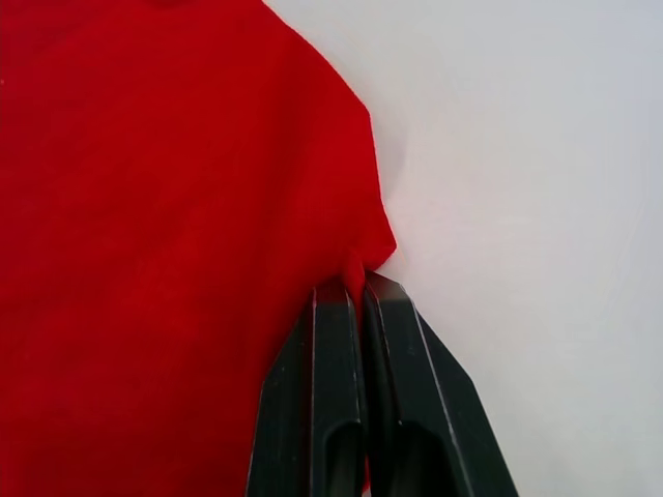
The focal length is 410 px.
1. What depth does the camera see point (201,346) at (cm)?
approximately 9.1 cm
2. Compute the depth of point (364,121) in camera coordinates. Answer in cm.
approximately 10.6 cm
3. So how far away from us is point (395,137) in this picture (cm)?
approximately 11.7 cm
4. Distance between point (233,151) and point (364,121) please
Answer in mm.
approximately 35 mm
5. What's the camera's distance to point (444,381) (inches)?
approximately 2.4 in
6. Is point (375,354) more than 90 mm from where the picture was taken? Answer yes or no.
no
